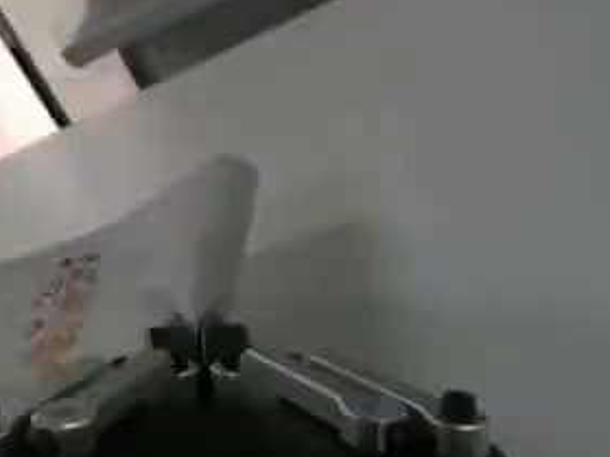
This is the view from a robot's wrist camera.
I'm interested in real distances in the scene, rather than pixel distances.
As the crow flies, pixel (x=497, y=278) to pixel (x=265, y=114) is 22.1 cm.
In this image, pixel (x=210, y=62) is behind pixel (x=593, y=191) by roughly 28.3 cm.
Checking pixel (x=285, y=3) against pixel (x=497, y=278), the farther from the camera turns out to be pixel (x=285, y=3).
The camera is separated from pixel (x=9, y=116) by 178.1 cm.
Pixel (x=573, y=322) and pixel (x=265, y=114) differ in depth, and the closer of them is pixel (x=573, y=322).
Going straight from pixel (x=285, y=3) to pixel (x=573, y=322) covers 126.3 cm.
From pixel (x=210, y=62) to pixel (x=9, y=116) it is 141.1 cm.
